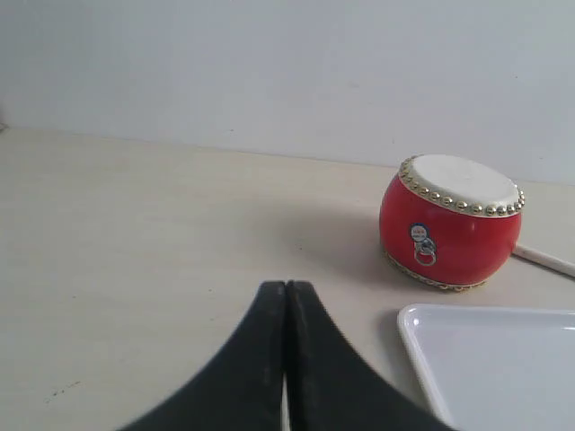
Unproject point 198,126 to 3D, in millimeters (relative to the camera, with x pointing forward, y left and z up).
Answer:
(697, 139, 109)

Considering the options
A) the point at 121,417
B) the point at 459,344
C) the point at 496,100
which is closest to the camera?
the point at 121,417

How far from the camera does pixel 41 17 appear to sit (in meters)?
0.601

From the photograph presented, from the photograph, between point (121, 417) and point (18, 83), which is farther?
point (18, 83)

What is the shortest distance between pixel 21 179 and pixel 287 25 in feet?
1.351

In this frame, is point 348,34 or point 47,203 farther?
point 348,34

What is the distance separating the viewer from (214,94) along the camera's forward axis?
0.671 m

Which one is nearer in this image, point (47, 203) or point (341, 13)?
point (47, 203)

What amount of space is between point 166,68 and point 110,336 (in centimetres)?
40.9

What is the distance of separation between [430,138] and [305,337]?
69.6cm

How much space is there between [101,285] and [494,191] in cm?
40.1

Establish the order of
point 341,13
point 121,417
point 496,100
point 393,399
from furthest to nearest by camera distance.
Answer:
point 496,100
point 341,13
point 121,417
point 393,399

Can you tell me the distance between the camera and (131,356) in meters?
0.356

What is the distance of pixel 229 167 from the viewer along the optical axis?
694mm

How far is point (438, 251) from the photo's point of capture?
456 millimetres

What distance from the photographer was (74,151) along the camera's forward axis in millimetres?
675

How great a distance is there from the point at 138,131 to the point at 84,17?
0.173m

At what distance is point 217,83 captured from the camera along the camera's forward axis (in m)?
0.662

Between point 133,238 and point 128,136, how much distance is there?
0.852 ft

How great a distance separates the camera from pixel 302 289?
11.0cm

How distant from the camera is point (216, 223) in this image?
545mm

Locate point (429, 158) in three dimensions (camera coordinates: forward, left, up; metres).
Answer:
(0.519, -0.166, 0.043)

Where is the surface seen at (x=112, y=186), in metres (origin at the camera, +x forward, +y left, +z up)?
(0.593, 0.232, 0.012)
